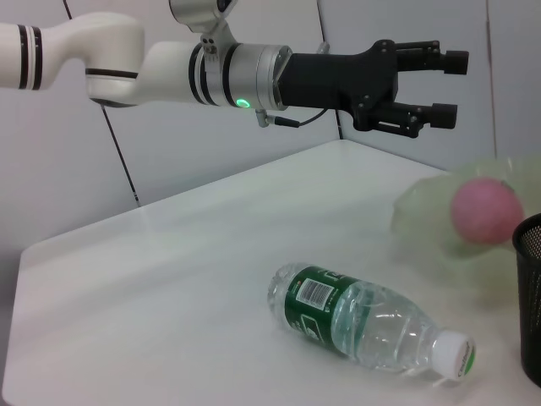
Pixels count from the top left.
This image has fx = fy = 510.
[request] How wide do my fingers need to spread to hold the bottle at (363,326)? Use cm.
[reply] Just about 6.5 cm.
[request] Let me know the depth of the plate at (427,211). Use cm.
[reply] 56.5 cm, roughly.
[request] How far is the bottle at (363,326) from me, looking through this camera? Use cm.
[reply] 39.3 cm from the camera.
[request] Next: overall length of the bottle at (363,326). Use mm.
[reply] That's around 185 mm.
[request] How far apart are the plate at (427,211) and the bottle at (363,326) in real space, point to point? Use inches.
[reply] About 8.5 in, straight-line.
